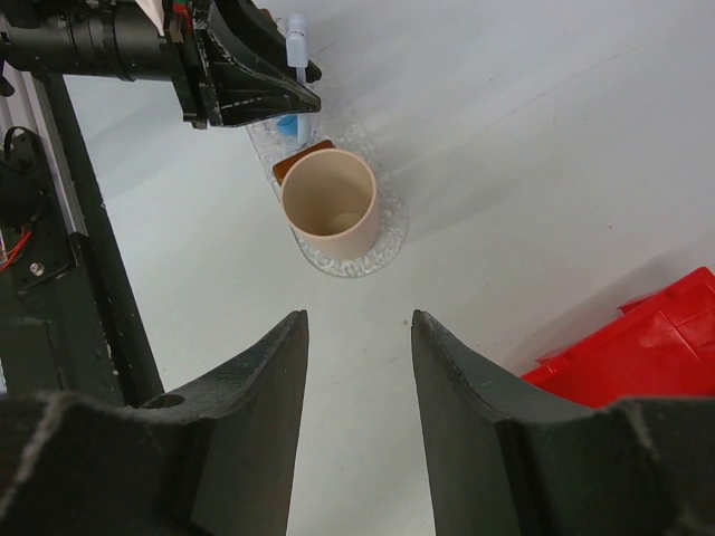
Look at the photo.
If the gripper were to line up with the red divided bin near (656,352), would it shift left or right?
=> Right, as far as I can tell.
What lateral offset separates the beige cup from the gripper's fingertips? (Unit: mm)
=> It comes to 30 mm left.
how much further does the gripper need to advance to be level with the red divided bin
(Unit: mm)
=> About 104 mm along the axis.
